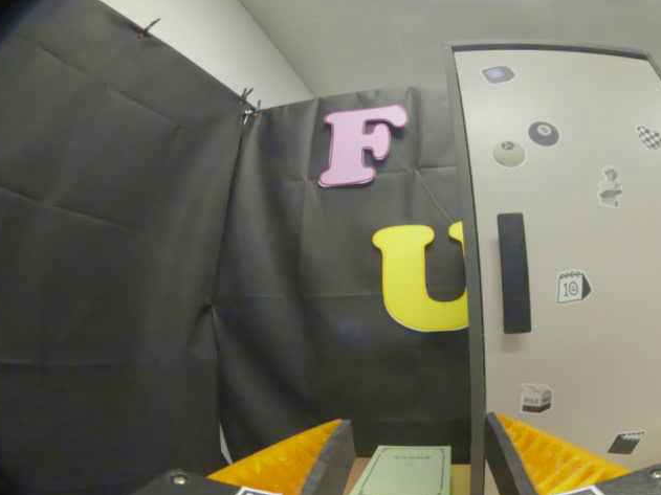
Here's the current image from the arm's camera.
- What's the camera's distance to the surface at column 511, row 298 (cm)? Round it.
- Approximately 30 centimeters.
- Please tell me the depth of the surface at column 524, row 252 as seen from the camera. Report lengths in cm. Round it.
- Approximately 30 centimeters.
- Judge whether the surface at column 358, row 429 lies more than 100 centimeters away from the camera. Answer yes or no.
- No.
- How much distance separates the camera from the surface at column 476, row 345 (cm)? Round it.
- Approximately 33 centimeters.
